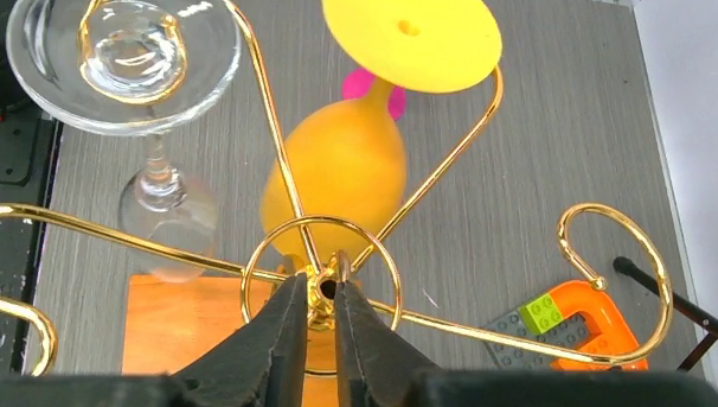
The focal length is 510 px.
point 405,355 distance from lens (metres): 0.09
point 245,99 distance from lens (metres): 0.55
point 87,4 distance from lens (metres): 0.16
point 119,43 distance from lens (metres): 0.16
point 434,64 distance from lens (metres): 0.20
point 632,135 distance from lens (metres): 0.69
